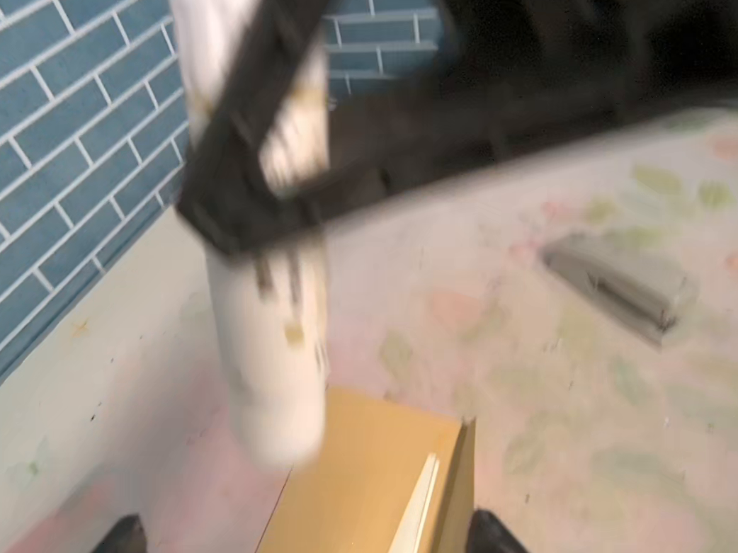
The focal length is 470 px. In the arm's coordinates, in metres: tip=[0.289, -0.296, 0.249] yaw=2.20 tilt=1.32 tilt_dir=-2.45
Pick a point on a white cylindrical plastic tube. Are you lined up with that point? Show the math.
White cylindrical plastic tube: pixel (272, 354)
Where the gripper would land if it went straight down: below the image
Gap right in the image ~ 0.001 m
Gap up in the image ~ 0.022 m
Image right, in the arm's axes = (cos(yaw), sin(yaw)) = (cos(2.20), sin(2.20)) = (-0.589, 0.808)
Image up, in the arm's axes = (-sin(yaw), cos(yaw)) = (-0.808, -0.589)
Move = gap right * image right + gap up * image up = 0.001 * (-0.589, 0.808) + 0.022 * (-0.808, -0.589) = (-0.018, -0.012) m
Goal = tip + move = (0.289, -0.296) + (-0.018, -0.012) = (0.271, -0.308) m
Length of the move = sqrt((-0.018)**2 + (-0.012)**2) = 0.022 m
Lined up (within 0.02 m)? 0.022 >= 0.02, so no
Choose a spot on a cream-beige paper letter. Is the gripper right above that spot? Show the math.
Cream-beige paper letter: pixel (405, 536)
Where the gripper would land if it went straight down: below the image
Gap right in the image ~ 0.014 m
Gap up in the image ~ 0.084 m
Image right, in the arm's axes = (cos(yaw), sin(yaw)) = (cos(2.20), sin(2.20)) = (-0.589, 0.808)
Image up, in the arm's axes = (-sin(yaw), cos(yaw)) = (-0.808, -0.589)
Move = gap right * image right + gap up * image up = 0.014 * (-0.589, 0.808) + 0.084 * (-0.808, -0.589) = (-0.076, -0.038) m
Goal = tip + move = (0.289, -0.296) + (-0.076, -0.038) = (0.213, -0.334) m
Length of the move = sqrt((-0.076)**2 + (-0.038)**2) = 0.085 m
Lined up (within 0.02 m)? 0.085 >= 0.02, so no
